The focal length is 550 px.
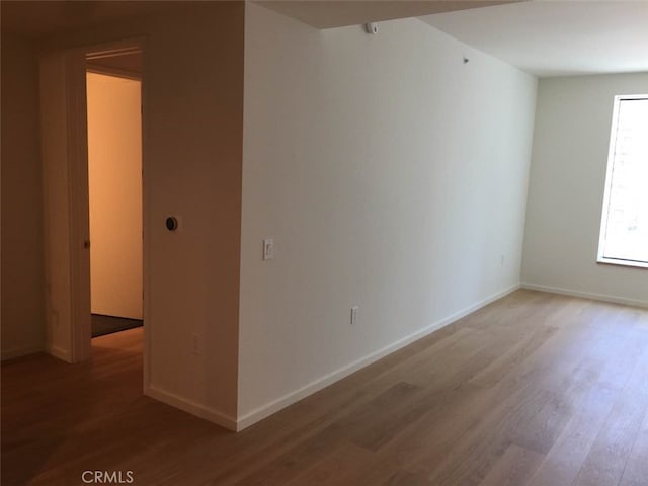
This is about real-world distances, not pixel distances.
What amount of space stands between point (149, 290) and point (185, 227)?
51cm

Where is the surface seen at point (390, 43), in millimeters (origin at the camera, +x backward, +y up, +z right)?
(-3867, 1413, 469)

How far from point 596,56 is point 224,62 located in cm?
407

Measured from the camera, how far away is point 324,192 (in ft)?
11.2

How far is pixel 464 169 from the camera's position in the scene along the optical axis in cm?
515

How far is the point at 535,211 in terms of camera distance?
689 centimetres

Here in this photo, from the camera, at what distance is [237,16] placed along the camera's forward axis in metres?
2.72

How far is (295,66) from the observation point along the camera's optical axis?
3061 mm

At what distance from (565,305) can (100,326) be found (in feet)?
16.1

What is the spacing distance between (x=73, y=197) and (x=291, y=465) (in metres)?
2.41

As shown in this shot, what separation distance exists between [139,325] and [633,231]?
5.63m

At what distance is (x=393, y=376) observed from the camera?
12.7 feet

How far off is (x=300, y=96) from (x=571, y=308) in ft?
14.4

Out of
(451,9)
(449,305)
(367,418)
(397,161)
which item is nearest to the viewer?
(451,9)

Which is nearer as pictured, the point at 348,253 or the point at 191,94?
the point at 191,94

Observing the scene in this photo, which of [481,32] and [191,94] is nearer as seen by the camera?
[191,94]

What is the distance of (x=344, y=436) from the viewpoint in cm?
297

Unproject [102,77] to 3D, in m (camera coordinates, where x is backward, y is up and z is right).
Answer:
(-5.08, 1.54, -2.05)

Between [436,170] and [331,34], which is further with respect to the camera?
[436,170]

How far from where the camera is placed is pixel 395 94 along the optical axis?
13.1 feet

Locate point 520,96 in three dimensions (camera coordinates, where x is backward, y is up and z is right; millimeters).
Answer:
(-6254, 1672, 2250)

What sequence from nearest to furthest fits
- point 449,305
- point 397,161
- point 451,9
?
1. point 451,9
2. point 397,161
3. point 449,305

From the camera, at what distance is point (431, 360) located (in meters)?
4.20
